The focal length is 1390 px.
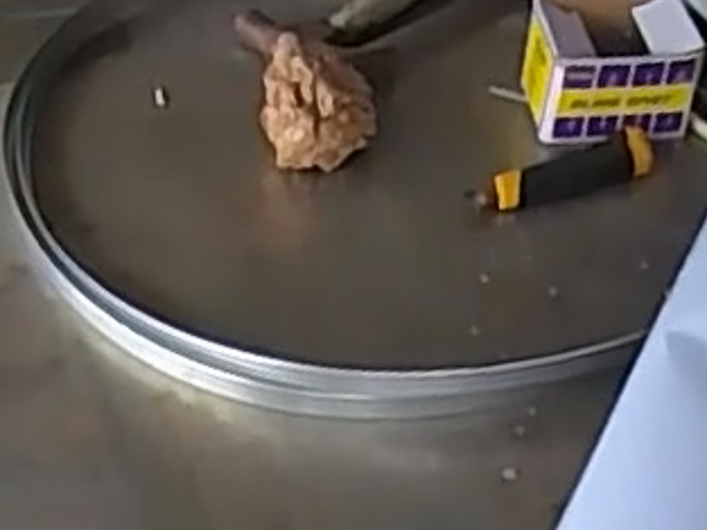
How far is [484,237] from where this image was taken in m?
0.97

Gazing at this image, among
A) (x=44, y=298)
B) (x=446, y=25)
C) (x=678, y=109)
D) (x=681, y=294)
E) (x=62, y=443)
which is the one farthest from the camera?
(x=446, y=25)

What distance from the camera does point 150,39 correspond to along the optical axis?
1138 millimetres

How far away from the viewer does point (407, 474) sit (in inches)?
31.88

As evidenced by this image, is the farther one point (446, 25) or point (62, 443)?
point (446, 25)

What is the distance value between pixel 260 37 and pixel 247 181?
0.17 meters

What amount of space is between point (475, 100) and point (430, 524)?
424mm

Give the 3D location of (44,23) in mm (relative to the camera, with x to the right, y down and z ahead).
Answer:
(-254, -199, 1156)

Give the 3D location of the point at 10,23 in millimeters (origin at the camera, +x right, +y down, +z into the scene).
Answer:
(-283, -199, 1159)

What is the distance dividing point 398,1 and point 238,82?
0.17 meters

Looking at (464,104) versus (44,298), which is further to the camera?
(464,104)

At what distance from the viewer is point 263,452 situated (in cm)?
82.6

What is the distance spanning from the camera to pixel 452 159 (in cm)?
103.0

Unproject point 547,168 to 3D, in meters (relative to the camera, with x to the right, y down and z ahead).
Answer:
(0.141, -0.071, 1.007)

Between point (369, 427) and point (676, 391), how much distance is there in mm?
260

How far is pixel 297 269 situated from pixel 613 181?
246 mm

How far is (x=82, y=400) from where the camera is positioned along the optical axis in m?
0.84

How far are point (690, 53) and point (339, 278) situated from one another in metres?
0.31

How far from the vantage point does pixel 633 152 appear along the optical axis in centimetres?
102.1

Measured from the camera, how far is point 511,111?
1070 millimetres

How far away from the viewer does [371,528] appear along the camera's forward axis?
0.77m

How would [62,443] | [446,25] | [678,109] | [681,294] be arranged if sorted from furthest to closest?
[446,25]
[678,109]
[62,443]
[681,294]

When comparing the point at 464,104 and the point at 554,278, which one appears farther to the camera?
the point at 464,104
